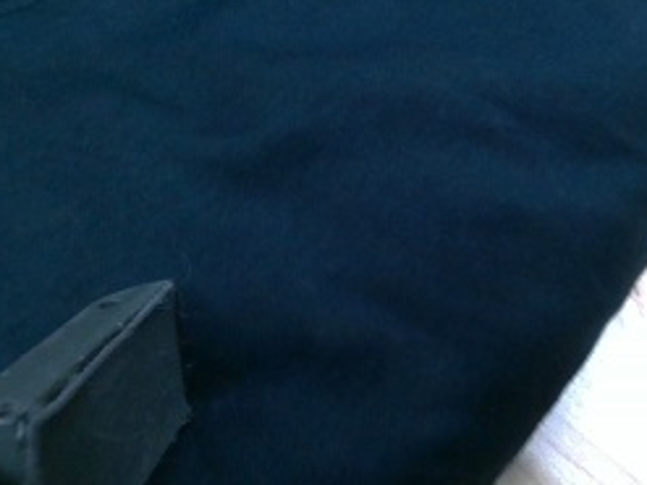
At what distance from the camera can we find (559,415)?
126mm

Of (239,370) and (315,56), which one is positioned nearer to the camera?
(239,370)

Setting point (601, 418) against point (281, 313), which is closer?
point (281, 313)

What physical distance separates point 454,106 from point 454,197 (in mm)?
18

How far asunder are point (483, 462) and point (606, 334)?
2.04 inches

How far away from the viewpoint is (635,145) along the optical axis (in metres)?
0.119

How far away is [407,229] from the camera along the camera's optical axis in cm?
11.5

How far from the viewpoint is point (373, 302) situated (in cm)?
9.7

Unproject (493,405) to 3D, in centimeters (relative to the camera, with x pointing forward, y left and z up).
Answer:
(10.6, -3.3, -3.1)

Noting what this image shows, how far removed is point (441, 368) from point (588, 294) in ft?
0.132

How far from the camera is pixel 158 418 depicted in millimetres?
81

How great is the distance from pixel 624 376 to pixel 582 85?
0.070 metres

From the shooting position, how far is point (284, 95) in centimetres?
12.0

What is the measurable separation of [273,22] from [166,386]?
0.090 metres

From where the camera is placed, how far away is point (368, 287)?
0.323 feet

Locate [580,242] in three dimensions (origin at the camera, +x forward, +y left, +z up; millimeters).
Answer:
(112, -53, 0)

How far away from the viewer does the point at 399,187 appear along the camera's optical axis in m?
0.118

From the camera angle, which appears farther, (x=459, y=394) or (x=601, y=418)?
(x=601, y=418)

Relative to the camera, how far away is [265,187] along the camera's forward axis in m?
0.115

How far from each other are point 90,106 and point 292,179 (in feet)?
0.143

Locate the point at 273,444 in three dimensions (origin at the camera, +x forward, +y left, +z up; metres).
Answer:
(0.091, 0.008, -0.032)
